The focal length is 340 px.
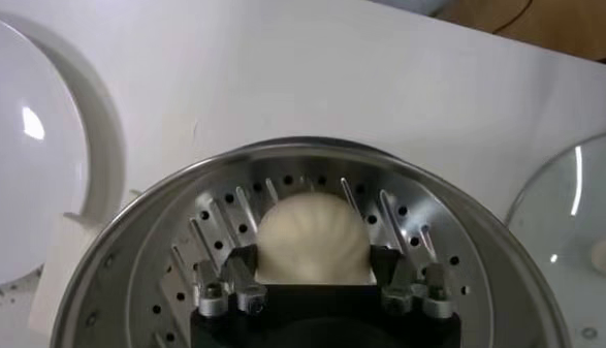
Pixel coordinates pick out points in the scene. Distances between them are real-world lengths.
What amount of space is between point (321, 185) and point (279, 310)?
11.7 centimetres

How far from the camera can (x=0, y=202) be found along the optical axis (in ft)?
1.305

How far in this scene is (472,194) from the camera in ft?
1.285

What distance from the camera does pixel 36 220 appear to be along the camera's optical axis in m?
0.398

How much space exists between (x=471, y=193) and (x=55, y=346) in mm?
398

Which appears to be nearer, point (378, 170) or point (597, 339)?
point (378, 170)

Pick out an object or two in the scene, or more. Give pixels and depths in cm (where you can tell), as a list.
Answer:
- tray [170, 281]: 25.9 cm
- baozi [313, 229]

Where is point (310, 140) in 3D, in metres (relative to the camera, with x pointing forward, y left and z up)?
(0.179, -0.004, 0.017)

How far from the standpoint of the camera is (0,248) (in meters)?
0.403

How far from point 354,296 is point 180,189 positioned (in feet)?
0.372

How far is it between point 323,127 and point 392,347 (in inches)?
11.15

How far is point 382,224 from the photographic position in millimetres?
253

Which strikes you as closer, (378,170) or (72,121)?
(378,170)

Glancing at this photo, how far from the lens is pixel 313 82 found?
0.377m

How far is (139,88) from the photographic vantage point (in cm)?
38.1

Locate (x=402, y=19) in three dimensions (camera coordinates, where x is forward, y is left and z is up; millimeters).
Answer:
(368, -108, 169)

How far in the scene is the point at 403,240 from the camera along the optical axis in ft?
0.832

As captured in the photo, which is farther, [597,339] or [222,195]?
[597,339]
